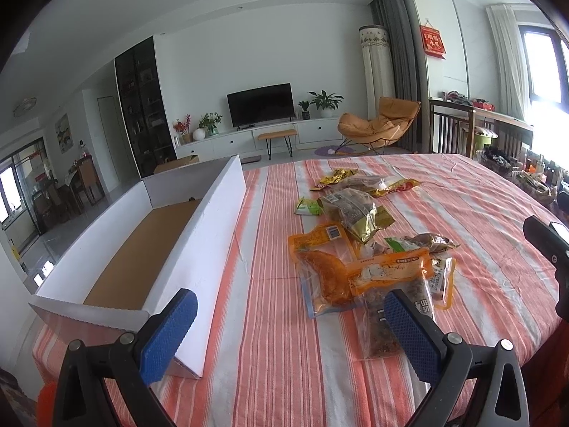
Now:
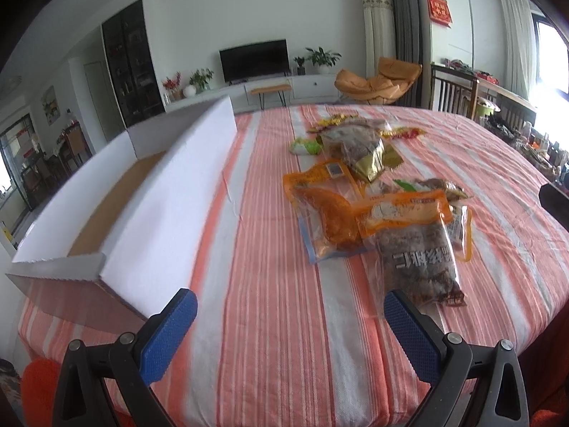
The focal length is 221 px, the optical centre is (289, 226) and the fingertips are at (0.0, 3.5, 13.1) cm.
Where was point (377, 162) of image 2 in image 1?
[370, 224]
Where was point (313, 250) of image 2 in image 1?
[312, 308]
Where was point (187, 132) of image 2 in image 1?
[204, 198]
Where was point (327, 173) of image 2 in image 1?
[327, 236]
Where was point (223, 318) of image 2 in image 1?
[238, 360]
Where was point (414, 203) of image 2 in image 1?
[399, 263]
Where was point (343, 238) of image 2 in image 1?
[337, 297]
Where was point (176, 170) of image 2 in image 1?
[198, 236]
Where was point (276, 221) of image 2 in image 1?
[282, 280]
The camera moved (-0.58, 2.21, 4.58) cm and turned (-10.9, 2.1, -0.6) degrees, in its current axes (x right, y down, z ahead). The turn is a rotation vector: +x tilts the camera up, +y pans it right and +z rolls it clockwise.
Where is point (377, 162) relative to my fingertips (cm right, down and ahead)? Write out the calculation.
Same point in image 1: (370, 224)
Lens distortion: too large to triangulate
Estimated depth ≈ 26.4 cm
Right of the camera ≈ 11.5 cm
Down from the camera ≈ -8.4 cm
Offset = (right, down, depth) - fingertips = (11.5, -8.4, 26.4) - (0.0, 3.5, 13.1) = (11.5, -11.9, 13.3) cm
If I closed now, would that point be between the fingertips? no
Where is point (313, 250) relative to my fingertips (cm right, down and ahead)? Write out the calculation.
Same point in image 1: (312, 308)
Lens distortion: too large to triangulate
Estimated depth ≈ 20.5 cm
Right of the camera = (x - centre x) · depth / focal length = (313 - 289) · 20.5 / 221 = 2.2 cm
Down from the camera = (y - centre y) · depth / focal length = (250 - 226) · 20.5 / 221 = 2.2 cm
Offset = (right, down, depth) - fingertips = (2.2, 2.2, 20.5) - (0.0, 3.5, 13.1) = (2.2, -1.3, 7.4) cm
If I closed now, would that point be between the fingertips? no
